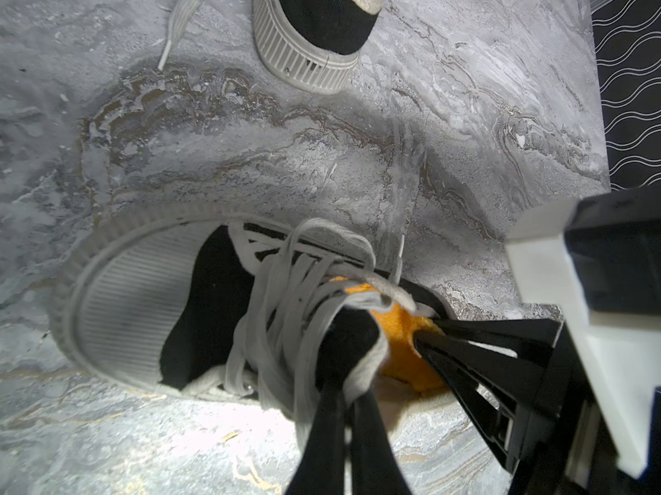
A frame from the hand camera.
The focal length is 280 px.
<question>When you look at this photo, can you tell me which of the two, point [460, 269] or point [224, 206], is positioned farther away from the camera that took it?</question>
<answer>point [460, 269]</answer>
<question>When you look at this photo, can you tell me which of the two, point [48, 405] or point [298, 172], is positioned farther away from the camera that took it?</question>
<answer>point [298, 172]</answer>
<question>When you look at this photo, can you tell me which of the two, point [363, 188] or point [89, 42], is positioned farther away from the camera that took it?</question>
<answer>point [363, 188]</answer>
<question>depth from camera for point [456, 460]</question>
<answer>272 millimetres</answer>
<question>Not the pixel distance, the real one: how far is point [456, 460] from point [460, 269]?</question>
<answer>175 millimetres</answer>
